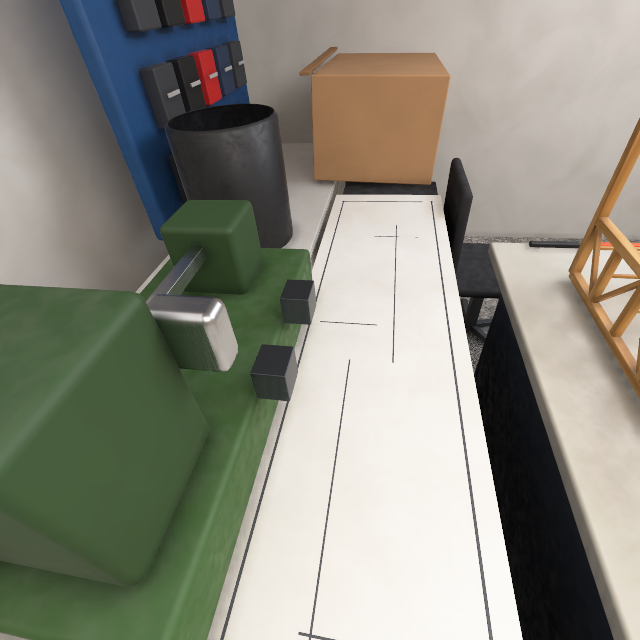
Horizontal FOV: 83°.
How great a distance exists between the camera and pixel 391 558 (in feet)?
2.15

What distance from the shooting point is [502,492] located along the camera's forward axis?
4.569 feet

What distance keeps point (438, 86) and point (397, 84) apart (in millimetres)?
179

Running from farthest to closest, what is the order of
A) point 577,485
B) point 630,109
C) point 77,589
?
point 630,109 > point 577,485 > point 77,589

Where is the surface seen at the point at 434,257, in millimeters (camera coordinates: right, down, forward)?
(436, -238, 1375)

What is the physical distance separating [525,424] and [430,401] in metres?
0.55

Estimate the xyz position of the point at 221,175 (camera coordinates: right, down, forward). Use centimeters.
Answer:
(-33.3, -48.8, 122.0)

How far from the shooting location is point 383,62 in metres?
1.94

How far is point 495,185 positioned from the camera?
2.84 metres

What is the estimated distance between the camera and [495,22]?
2213 mm

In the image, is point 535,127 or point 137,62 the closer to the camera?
point 137,62

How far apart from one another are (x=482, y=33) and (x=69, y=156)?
245.5 cm

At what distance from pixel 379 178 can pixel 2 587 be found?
194.1 cm

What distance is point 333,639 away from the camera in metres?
0.58

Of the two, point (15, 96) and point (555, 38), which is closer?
point (15, 96)

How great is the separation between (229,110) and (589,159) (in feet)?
8.59

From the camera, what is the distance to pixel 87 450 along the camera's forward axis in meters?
0.39

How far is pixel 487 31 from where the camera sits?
2247 mm

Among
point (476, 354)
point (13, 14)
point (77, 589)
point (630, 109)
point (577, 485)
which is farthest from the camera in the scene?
point (630, 109)

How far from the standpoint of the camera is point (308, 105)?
2.69 meters

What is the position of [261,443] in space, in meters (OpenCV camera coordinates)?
(-0.128, 0.270, 0.791)

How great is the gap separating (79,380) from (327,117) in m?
1.75
